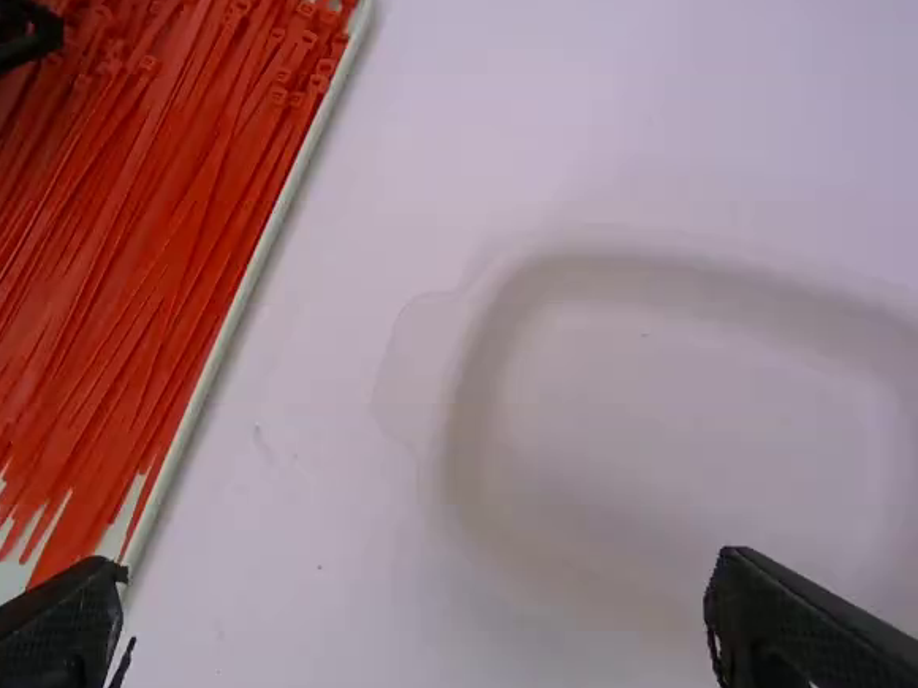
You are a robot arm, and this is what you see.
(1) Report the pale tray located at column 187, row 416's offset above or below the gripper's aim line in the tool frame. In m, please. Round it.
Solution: 0.07 down
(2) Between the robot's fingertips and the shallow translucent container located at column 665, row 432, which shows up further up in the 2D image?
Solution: the shallow translucent container located at column 665, row 432
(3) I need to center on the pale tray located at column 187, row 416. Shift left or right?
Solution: left
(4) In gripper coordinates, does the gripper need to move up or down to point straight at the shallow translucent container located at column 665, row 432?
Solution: down
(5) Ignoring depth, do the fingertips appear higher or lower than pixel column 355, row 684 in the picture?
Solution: higher
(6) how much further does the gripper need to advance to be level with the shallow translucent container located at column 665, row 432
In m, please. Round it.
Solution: 0.14
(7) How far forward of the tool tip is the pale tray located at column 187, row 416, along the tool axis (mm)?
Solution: 171
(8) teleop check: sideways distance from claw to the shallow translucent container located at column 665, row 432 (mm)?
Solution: 101 to the right
